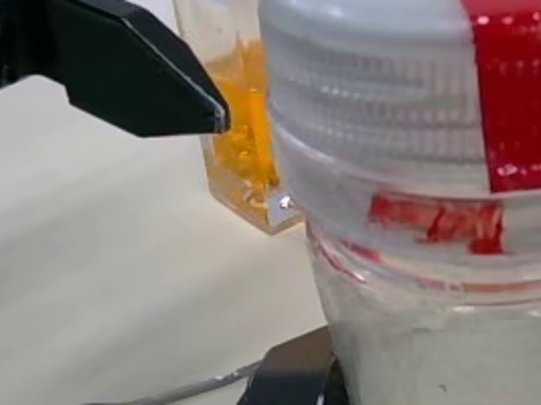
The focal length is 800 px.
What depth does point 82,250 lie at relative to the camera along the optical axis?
37.4cm

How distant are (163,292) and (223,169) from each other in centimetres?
6.8

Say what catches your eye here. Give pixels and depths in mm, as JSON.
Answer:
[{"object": "white cap", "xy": [475, 27], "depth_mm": 53}]

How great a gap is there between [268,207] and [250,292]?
0.045 meters

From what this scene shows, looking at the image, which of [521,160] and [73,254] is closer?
[521,160]

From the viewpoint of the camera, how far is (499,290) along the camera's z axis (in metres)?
0.063

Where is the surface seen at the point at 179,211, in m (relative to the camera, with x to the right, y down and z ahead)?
(-0.043, 0.005, 0.395)

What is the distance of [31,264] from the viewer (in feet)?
1.209

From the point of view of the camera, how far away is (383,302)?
0.223 ft

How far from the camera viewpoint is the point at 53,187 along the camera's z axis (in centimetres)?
42.5

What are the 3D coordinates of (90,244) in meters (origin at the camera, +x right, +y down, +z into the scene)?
(-0.081, 0.020, 0.378)

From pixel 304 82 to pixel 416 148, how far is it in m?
0.010

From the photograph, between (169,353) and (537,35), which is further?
(169,353)

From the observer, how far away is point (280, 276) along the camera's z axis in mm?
342

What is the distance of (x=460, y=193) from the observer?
58mm

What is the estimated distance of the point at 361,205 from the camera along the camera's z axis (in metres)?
0.062

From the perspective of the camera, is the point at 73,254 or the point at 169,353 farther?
the point at 73,254
